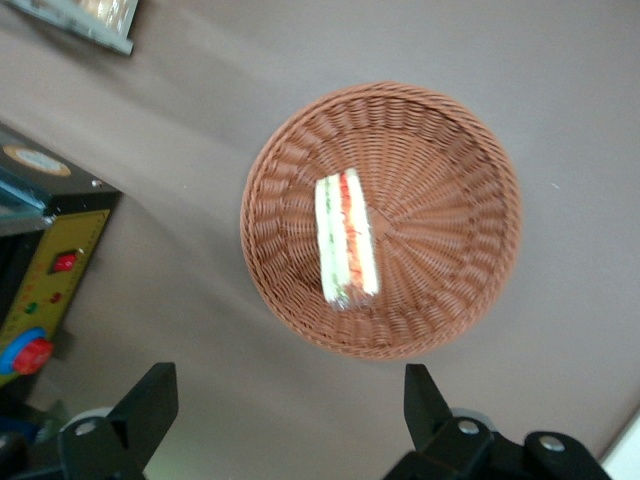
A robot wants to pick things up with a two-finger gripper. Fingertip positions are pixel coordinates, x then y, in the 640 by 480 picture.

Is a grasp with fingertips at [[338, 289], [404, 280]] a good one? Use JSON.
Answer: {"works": false, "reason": "finger_hits_object"}

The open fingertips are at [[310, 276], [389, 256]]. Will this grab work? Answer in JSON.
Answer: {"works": true}

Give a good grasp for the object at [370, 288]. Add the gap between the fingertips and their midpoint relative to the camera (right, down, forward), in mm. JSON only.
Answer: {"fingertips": [[312, 256], [386, 268]], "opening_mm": 72, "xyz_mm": [26, 17, 375]}

